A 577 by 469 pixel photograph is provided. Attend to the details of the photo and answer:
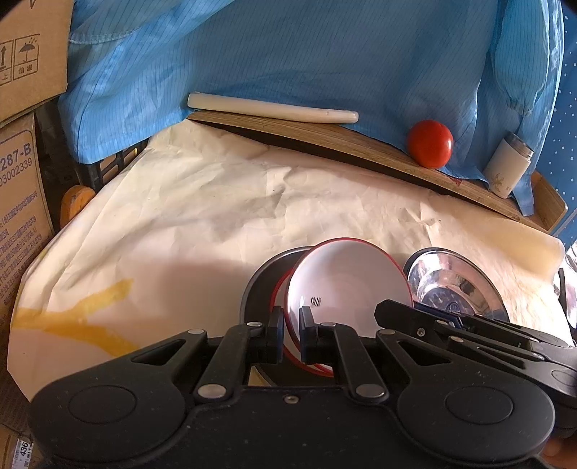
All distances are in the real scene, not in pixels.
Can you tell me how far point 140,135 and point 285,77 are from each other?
0.669 ft

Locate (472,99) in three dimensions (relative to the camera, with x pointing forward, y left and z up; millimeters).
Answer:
(281, -261, 216)

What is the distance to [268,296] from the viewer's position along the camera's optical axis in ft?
0.568

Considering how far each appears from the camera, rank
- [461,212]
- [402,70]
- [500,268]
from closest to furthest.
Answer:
[402,70] → [500,268] → [461,212]

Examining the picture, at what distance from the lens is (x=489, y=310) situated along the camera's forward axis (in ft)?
0.819

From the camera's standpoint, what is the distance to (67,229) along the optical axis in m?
0.178

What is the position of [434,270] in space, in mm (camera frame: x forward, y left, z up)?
(271, -159, -24)

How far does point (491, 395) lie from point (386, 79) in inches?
15.68

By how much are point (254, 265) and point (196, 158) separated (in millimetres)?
193

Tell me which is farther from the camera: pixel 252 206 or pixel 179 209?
pixel 252 206

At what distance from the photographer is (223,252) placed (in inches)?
9.52

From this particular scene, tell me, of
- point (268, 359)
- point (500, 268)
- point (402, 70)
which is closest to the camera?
point (268, 359)

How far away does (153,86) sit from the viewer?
0.237 meters

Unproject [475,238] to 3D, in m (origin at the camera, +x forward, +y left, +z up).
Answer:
(0.378, -0.310, 0.016)

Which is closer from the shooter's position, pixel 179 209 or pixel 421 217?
pixel 179 209

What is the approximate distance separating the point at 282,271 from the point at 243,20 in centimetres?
30.2

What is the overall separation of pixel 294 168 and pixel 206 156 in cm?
12.5

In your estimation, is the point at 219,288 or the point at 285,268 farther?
the point at 219,288

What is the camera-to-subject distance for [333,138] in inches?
13.02

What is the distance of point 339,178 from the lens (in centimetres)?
37.2

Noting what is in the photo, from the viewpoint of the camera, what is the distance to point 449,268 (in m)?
0.277

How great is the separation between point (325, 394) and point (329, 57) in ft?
1.247

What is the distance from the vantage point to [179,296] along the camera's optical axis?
0.652 ft
